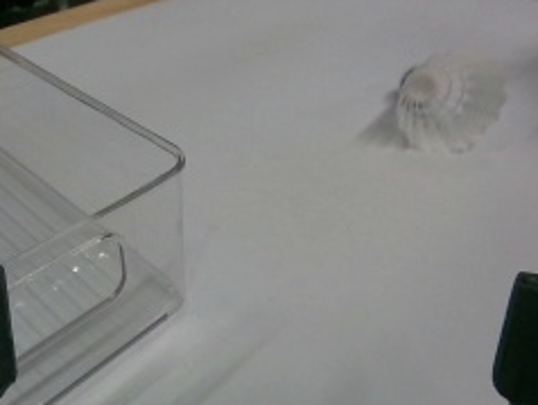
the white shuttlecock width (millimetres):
66
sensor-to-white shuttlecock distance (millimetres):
319
